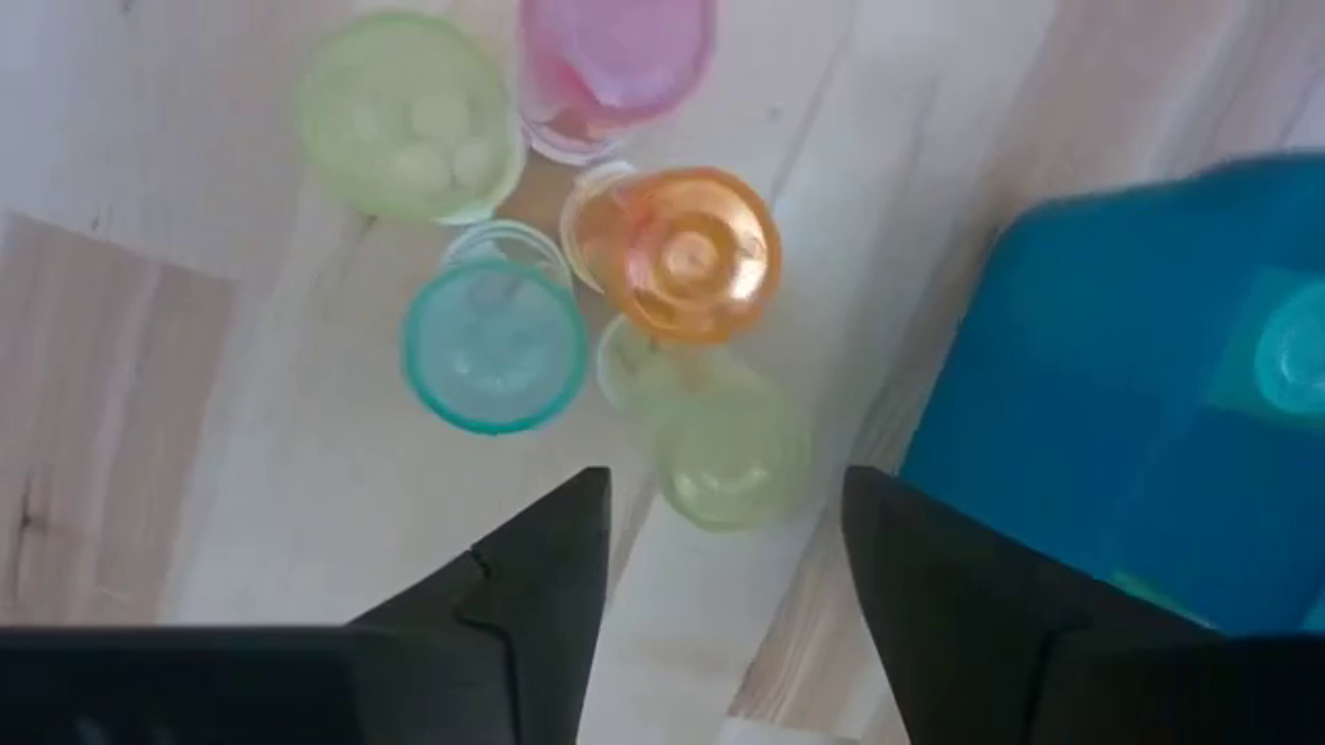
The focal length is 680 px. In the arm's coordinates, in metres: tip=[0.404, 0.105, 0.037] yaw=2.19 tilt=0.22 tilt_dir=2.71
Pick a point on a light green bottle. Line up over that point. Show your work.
Light green bottle: pixel (404, 114)
Going straight down, the gripper lands at: (732, 491)
Offset right in the picture: about -0.043 m
Offset up in the picture: about 0.054 m
Picture right, in the arm's axes = (cos(yaw), sin(yaw)) = (cos(2.19), sin(2.19)) = (-0.580, 0.814)
Picture up, in the arm's axes = (-sin(yaw), cos(yaw)) = (-0.814, -0.580)
Move = offset right * picture right + offset up * picture up = -0.043 * (-0.580, 0.814) + 0.054 * (-0.814, -0.580) = (-0.019, -0.066) m
New position = tip + move = (0.404, 0.105) + (-0.019, -0.066) = (0.385, 0.039) m
Length of the move = sqrt((-0.019)^2 + (-0.066)^2) = 0.069 m
Lined up to begin with (within 0.02 m)? 0.069 >= 0.02, so no
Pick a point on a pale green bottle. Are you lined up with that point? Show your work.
Pale green bottle: pixel (725, 445)
Going straight down, the gripper lands at: (732, 491)
Offset right in the picture: about -0.005 m
Offset up in the picture: about 0.013 m
Picture right, in the arm's axes = (cos(yaw), sin(yaw)) = (cos(2.19), sin(2.19)) = (-0.580, 0.814)
Picture up, in the arm's axes = (-sin(yaw), cos(yaw)) = (-0.814, -0.580)
Move = offset right * picture right + offset up * picture up = -0.005 * (-0.580, 0.814) + 0.013 * (-0.814, -0.580) = (-0.008, -0.012) m
New position = tip + move = (0.404, 0.105) + (-0.008, -0.012) = (0.396, 0.093) m
Length of the move = sqrt((-0.008)^2 + (-0.012)^2) = 0.014 m
Lined up (within 0.02 m)? 0.014 < 0.02, so yes
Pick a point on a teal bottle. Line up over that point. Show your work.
Teal bottle: pixel (493, 342)
Going straight down, the gripper lands at: (732, 491)
Offset right in the picture: about -0.035 m
Offset up in the picture: about 0.029 m
Picture right, in the arm's axes = (cos(yaw), sin(yaw)) = (cos(2.19), sin(2.19)) = (-0.580, 0.814)
Picture up, in the arm's axes = (-sin(yaw), cos(yaw)) = (-0.814, -0.580)
Move = offset right * picture right + offset up * picture up = -0.035 * (-0.580, 0.814) + 0.029 * (-0.814, -0.580) = (-0.003, -0.045) m
New position = tip + move = (0.404, 0.105) + (-0.003, -0.045) = (0.401, 0.060) m
Length of the move = sqrt((-0.003)^2 + (-0.045)^2) = 0.045 m
Lined up to begin with (within 0.02 m)? 0.045 >= 0.02, so no
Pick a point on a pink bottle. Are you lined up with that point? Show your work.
Pink bottle: pixel (617, 52)
Going straight down, the gripper lands at: (732, 491)
Offset right in the picture: about -0.019 m
Offset up in the picture: about 0.061 m
Picture right, in the arm's axes = (cos(yaw), sin(yaw)) = (cos(2.19), sin(2.19)) = (-0.580, 0.814)
Picture up, in the arm's axes = (-sin(yaw), cos(yaw)) = (-0.814, -0.580)
Move = offset right * picture right + offset up * picture up = -0.019 * (-0.580, 0.814) + 0.061 * (-0.814, -0.580) = (-0.039, -0.051) m
New position = tip + move = (0.404, 0.105) + (-0.039, -0.051) = (0.365, 0.054) m
Length of the move = sqrt((-0.039)^2 + (-0.051)^2) = 0.064 m
Lined up (within 0.02 m)? 0.064 >= 0.02, so no
